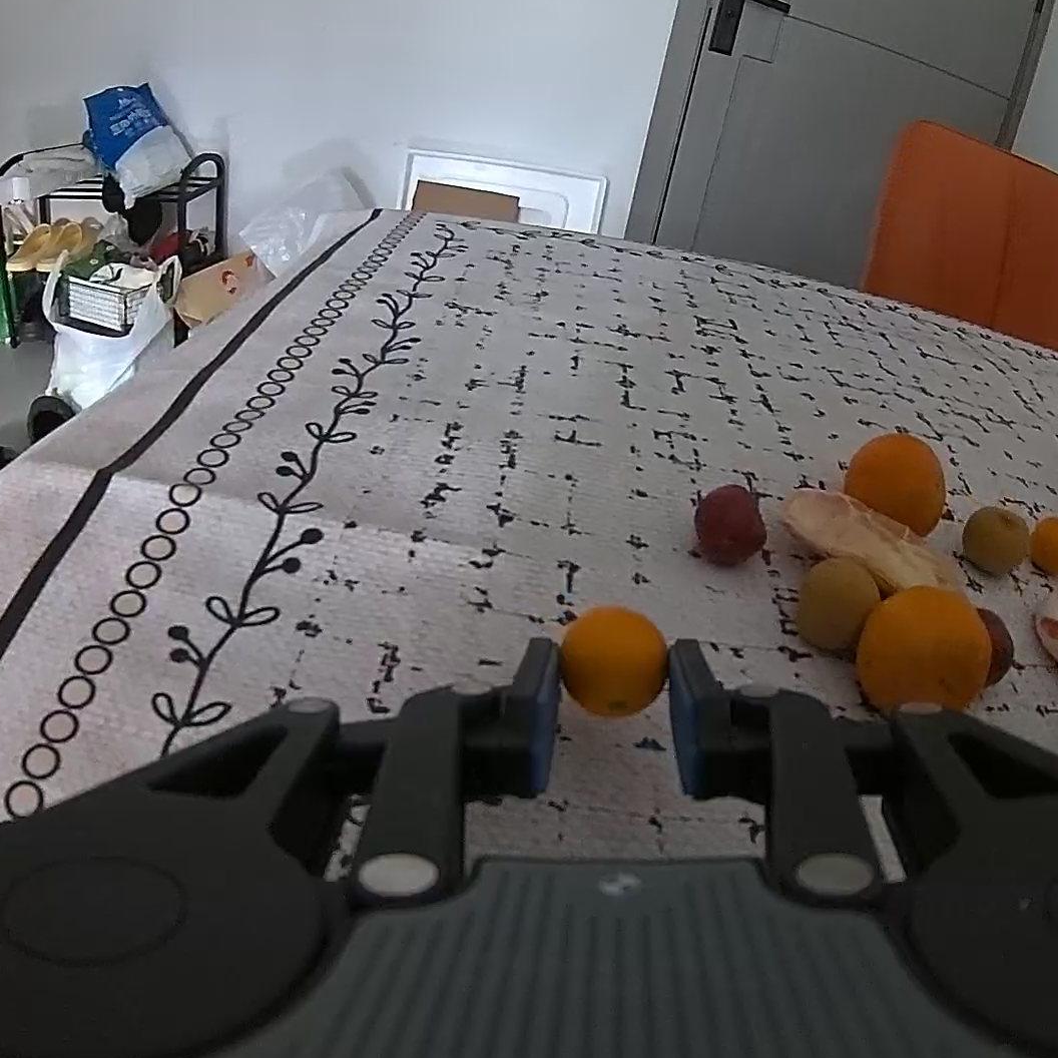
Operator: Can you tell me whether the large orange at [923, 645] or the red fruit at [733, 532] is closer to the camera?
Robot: The large orange
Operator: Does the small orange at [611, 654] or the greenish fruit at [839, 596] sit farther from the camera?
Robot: The greenish fruit
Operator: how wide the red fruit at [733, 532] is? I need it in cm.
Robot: 2.1cm
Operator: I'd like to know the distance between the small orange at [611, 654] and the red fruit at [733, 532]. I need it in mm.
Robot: 97mm
